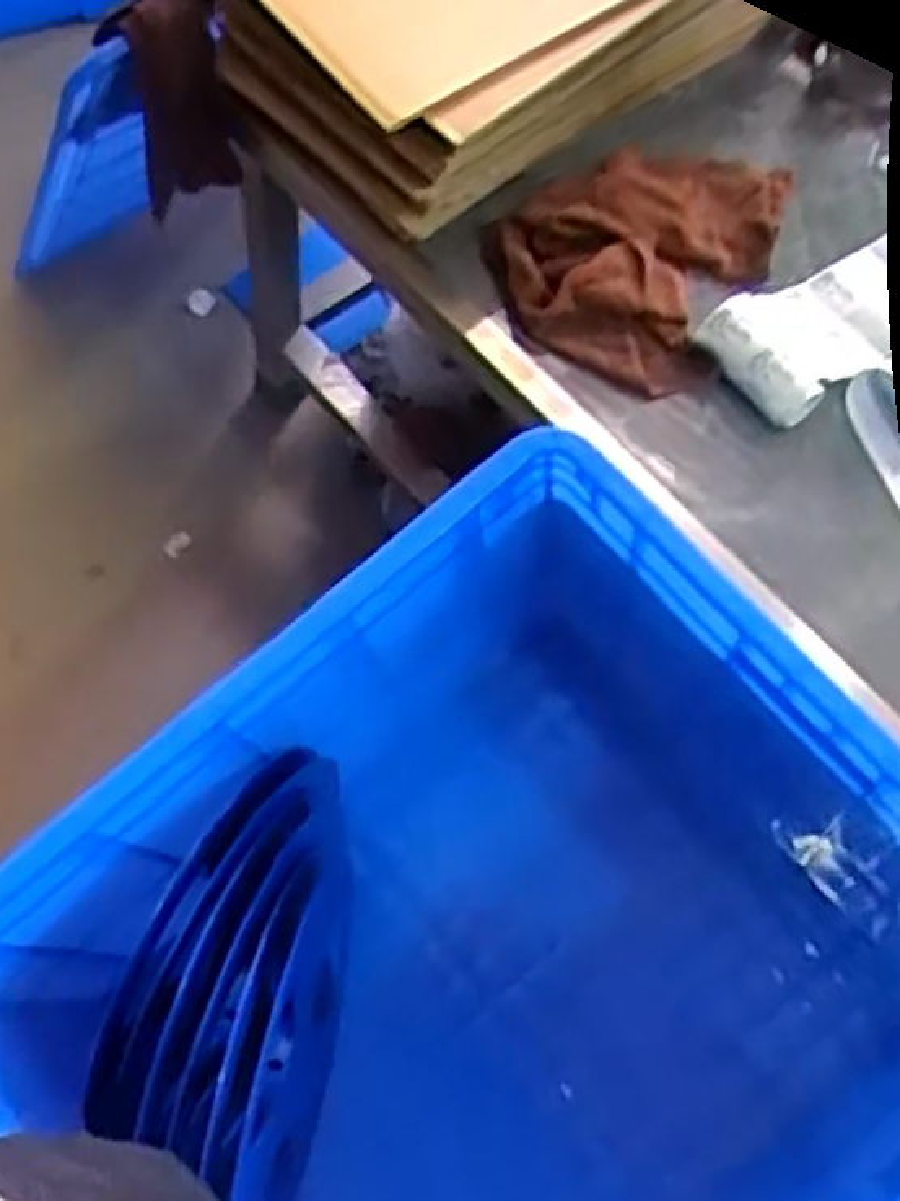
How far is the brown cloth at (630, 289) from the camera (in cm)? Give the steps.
Endpoints: (483, 243), (776, 243)
Physical size ≈ 21.2 cm
Size in the image = 776 − 483 = 293 px
Focal length ≈ 1290 px
Depth = focal length × physical size ÷ size in the image = 1290 × 21.2 ÷ 293 = 93.3 cm
